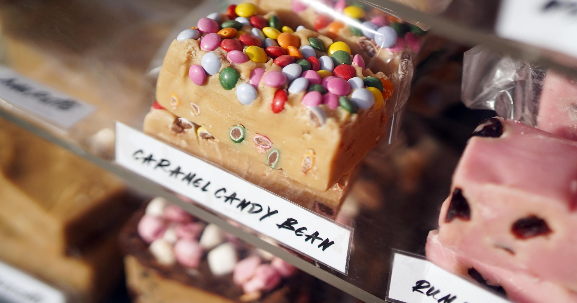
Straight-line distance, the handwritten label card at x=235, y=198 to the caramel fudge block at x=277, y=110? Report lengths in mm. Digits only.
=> 44
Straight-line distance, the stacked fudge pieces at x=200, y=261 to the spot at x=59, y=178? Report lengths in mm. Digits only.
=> 96
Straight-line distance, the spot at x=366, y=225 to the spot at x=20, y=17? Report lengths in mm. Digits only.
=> 209
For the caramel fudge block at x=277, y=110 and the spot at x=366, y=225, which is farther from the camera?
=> spot at x=366, y=225
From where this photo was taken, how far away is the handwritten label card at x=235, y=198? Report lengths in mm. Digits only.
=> 192
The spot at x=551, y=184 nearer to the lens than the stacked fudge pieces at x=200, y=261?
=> Yes.
